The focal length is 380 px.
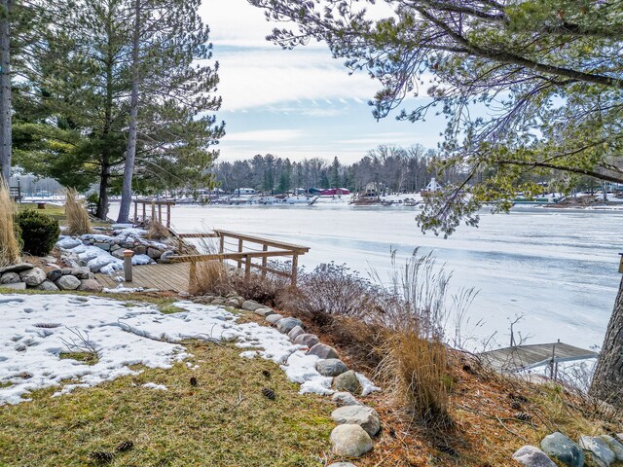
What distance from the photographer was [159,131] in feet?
44.1

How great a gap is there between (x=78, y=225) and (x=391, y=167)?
51.3m

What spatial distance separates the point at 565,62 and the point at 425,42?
141cm

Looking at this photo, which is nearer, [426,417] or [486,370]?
[426,417]

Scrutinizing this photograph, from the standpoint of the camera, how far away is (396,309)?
3016mm

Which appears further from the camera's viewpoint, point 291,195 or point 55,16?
point 291,195

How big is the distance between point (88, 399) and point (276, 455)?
3.71ft

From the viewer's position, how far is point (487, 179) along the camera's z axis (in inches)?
162

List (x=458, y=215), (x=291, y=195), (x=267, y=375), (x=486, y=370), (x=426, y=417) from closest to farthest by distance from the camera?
(x=426, y=417), (x=267, y=375), (x=486, y=370), (x=458, y=215), (x=291, y=195)

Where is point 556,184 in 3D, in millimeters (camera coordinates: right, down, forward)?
(2722, -547, 4238)

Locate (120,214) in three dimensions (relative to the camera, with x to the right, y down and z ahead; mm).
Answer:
(-6711, -666, 13375)

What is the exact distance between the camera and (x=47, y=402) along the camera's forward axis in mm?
2059

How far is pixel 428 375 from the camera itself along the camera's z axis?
7.06 ft

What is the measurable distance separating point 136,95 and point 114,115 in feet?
6.54

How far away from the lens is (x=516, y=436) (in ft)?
7.04

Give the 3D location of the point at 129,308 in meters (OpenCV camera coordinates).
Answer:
(-1.85, 0.77, 3.89)

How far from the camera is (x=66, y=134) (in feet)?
43.5

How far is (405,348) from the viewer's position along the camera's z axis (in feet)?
7.30

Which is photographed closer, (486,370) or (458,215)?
(486,370)

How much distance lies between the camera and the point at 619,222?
16.7m

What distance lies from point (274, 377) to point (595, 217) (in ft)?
74.7

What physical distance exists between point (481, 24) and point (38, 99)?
14.0 meters

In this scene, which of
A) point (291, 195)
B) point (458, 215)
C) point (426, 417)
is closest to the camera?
point (426, 417)
